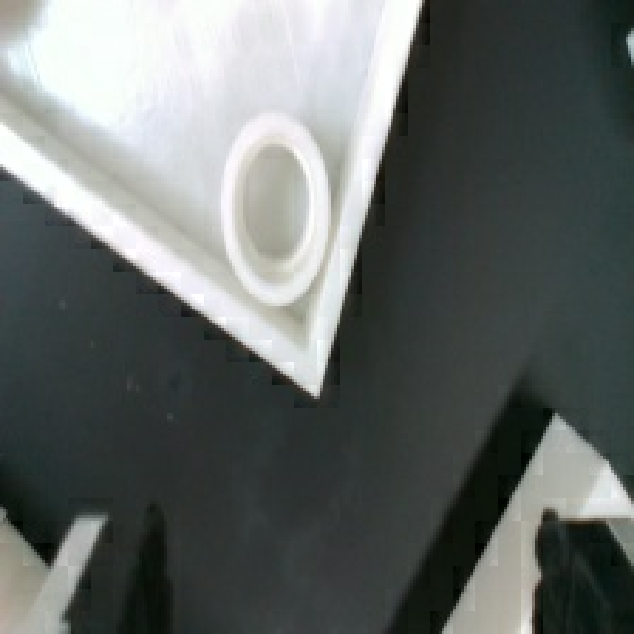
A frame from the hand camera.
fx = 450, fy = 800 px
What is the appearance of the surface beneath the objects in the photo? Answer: The objects are on a plain, dark, nearly black surface.
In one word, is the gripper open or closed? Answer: Open
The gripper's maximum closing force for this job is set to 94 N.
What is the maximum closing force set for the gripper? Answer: The maximum closing force is set to 94 N.
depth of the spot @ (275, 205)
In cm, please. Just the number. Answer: 15.7
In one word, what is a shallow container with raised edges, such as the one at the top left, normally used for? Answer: Holding
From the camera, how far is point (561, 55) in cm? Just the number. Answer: 16.5
